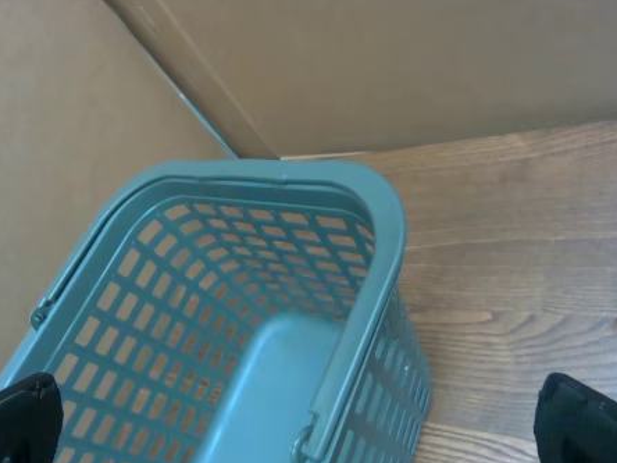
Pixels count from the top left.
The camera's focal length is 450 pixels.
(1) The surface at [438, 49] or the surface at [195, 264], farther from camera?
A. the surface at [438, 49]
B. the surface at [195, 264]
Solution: A
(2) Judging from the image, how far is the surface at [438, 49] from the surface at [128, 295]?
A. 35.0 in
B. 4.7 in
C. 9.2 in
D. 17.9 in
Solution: D
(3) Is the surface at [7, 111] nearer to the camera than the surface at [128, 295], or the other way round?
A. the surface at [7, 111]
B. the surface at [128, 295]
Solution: B
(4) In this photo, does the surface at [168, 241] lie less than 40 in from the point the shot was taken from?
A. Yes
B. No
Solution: A
